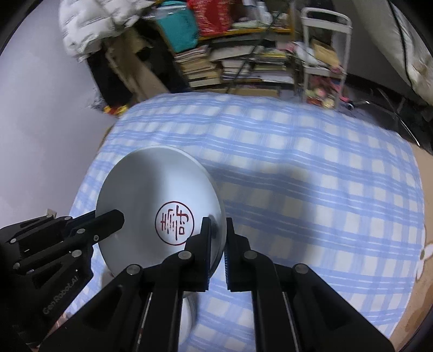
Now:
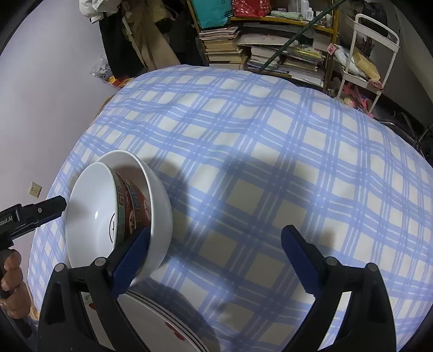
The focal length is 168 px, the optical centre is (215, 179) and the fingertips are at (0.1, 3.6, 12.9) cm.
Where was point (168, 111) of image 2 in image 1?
[154, 137]
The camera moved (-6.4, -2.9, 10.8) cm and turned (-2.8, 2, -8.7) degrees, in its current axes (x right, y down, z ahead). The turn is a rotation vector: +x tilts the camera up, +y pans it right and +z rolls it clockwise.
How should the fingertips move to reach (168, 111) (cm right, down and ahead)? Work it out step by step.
In image 1: (154, 137)
Lens distortion: too large to triangulate
Estimated depth ≈ 24.2 cm
Right of the camera ≈ -7.5 cm
Down from the camera ≈ -10.8 cm
Offset = (right, down, depth) − fingertips = (-7.5, -10.8, 24.2) − (0.1, 3.6, 12.9) = (-7.6, -14.4, 11.3) cm
If I closed now, would that point be between the fingertips? no
